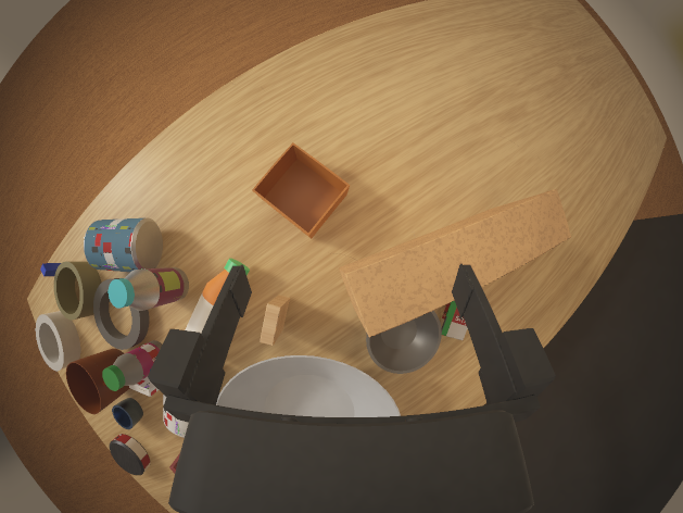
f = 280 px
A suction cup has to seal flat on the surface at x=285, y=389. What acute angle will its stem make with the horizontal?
90°
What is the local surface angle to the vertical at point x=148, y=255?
0°
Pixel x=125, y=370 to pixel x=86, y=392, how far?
160 mm
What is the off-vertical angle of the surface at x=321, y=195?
90°
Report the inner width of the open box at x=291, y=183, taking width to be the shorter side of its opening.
70 mm
